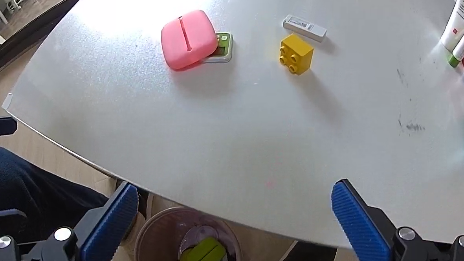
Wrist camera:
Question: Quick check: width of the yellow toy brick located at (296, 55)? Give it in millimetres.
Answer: 41

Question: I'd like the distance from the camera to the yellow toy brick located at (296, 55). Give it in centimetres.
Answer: 24.0

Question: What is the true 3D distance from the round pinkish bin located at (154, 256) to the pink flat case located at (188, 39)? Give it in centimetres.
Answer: 46.1

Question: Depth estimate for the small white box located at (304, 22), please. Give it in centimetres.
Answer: 29.0

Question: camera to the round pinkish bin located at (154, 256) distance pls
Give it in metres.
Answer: 0.459

